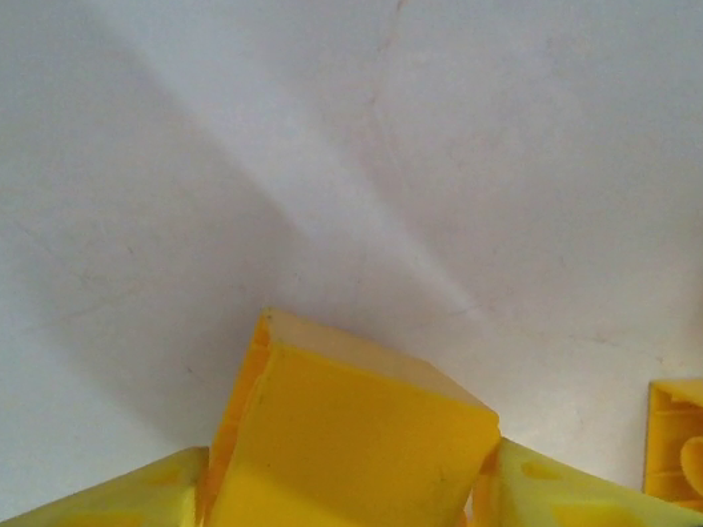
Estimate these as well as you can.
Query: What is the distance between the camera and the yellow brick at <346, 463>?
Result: It's 7.8 centimeters away.
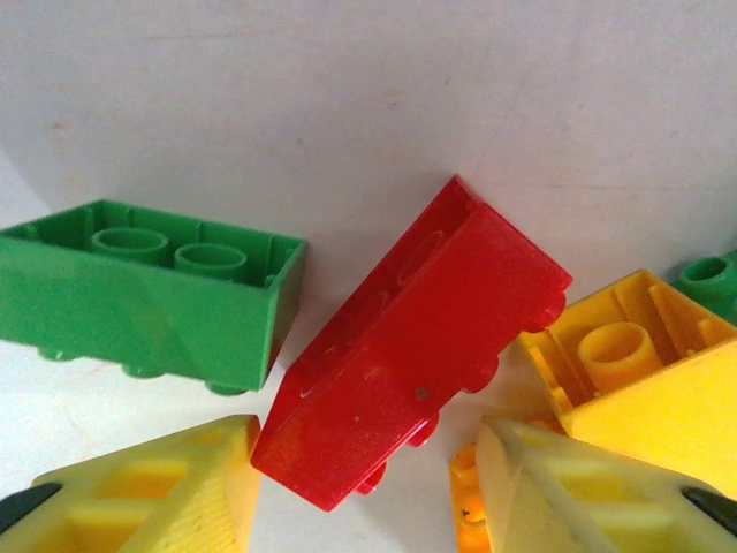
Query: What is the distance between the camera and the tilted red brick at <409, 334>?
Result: It's 7.3 centimeters away.
